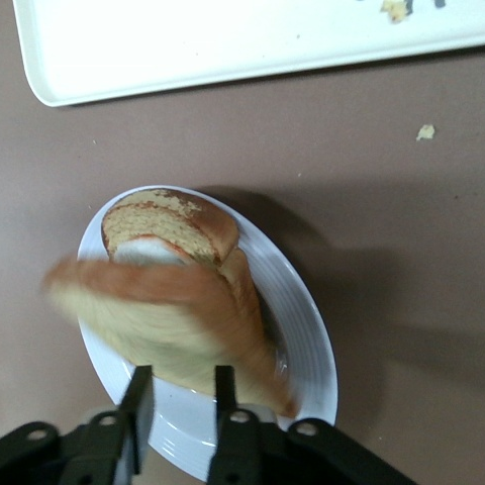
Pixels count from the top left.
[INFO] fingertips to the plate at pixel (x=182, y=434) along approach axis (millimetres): 114
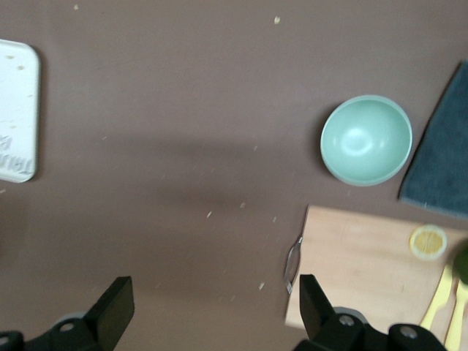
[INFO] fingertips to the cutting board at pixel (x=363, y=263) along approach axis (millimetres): 323
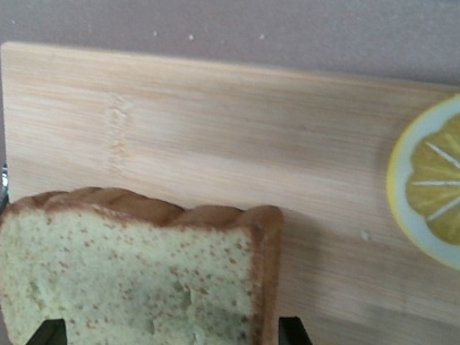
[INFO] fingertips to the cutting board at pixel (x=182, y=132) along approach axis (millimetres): 25
